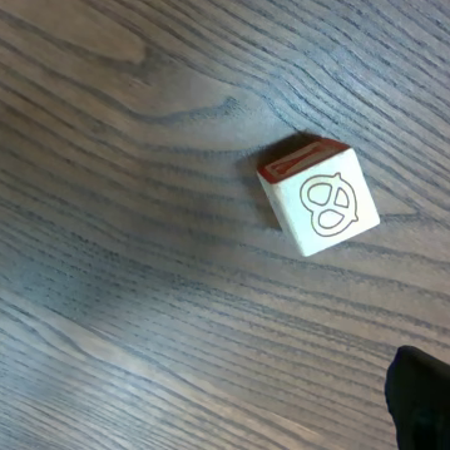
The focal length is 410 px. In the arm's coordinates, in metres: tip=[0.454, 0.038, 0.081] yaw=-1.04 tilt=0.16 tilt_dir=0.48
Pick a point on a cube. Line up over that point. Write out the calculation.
Cube: pixel (315, 184)
Going straight down, the gripper lands at: (167, 244)
Offset right in the image ≈ 0.050 m
Offset up in the image ≈ 0.033 m
Image right, in the arm's axes = (cos(yaw), sin(yaw)) = (cos(-1.04), sin(-1.04)) = (0.506, -0.862)
Image up, in the arm's axes = (-sin(yaw), cos(yaw)) = (0.862, 0.506)
Move = offset right × image right + offset up × image up = 0.050 × (0.506, -0.862) + 0.033 × (0.862, 0.506) = (0.054, -0.026) m
New position = tip + move = (0.454, 0.038) + (0.054, -0.026) = (0.508, 0.012) m
Length of the move = √(0.054² + (-0.026)²) = 0.060 m
Lined up before the move (within 0.02 m)? 0.060 ≥ 0.02, so no
